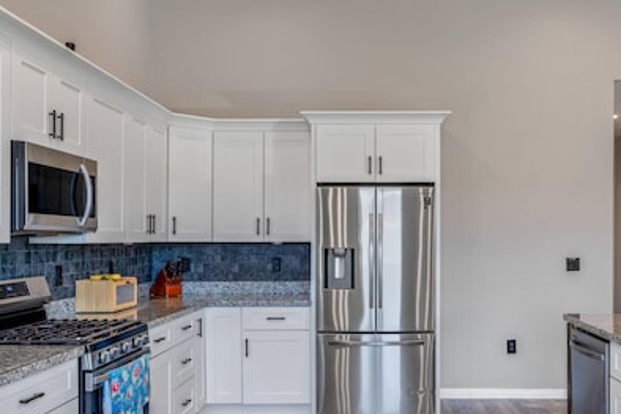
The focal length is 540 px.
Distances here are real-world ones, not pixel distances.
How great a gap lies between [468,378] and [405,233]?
148 cm

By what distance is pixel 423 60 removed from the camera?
4.65m

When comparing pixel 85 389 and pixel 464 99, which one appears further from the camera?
pixel 464 99

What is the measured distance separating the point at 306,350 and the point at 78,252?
1714 millimetres

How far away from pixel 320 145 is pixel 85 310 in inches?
77.2

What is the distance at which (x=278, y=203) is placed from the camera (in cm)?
441

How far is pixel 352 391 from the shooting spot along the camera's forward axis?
3.92 meters

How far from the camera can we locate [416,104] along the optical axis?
15.1 feet

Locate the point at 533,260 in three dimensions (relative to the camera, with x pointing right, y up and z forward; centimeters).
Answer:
(192, -46, 442)

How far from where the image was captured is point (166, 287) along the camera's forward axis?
447cm

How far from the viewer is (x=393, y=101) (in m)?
4.64

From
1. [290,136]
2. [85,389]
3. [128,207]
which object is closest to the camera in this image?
[85,389]

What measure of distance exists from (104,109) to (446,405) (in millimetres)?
3315

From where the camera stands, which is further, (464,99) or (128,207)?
(464,99)

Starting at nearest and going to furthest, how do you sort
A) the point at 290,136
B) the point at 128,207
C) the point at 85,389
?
the point at 85,389, the point at 128,207, the point at 290,136

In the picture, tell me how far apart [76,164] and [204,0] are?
2446 mm

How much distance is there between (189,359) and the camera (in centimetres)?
375

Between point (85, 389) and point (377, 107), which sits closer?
point (85, 389)

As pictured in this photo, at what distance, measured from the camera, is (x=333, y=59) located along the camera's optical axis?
4.74 meters

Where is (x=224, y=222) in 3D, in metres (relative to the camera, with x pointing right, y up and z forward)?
(-0.68, -0.14, 4.44)

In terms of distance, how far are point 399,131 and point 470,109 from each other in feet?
2.94

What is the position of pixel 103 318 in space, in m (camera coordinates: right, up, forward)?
(-1.20, -0.66, 3.23)

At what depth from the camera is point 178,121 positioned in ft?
14.6
